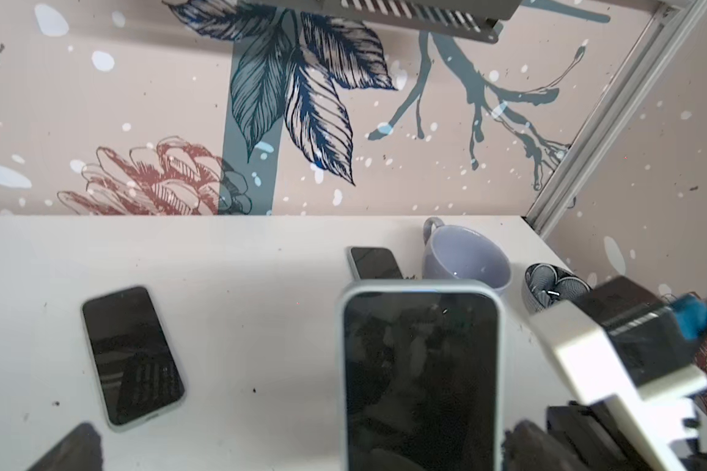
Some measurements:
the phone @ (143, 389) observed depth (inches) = 16
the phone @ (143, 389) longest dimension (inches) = 6
